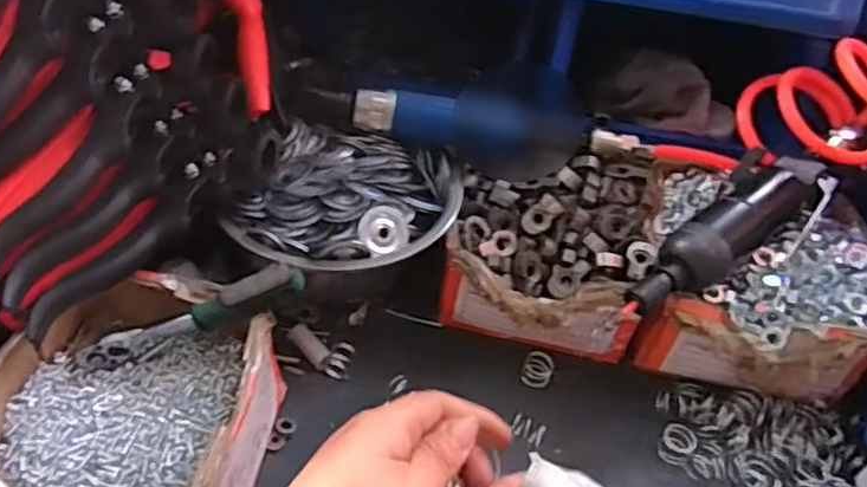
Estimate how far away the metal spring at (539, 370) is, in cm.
48.6
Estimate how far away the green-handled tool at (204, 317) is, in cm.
43.8
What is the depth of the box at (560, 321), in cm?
52.2
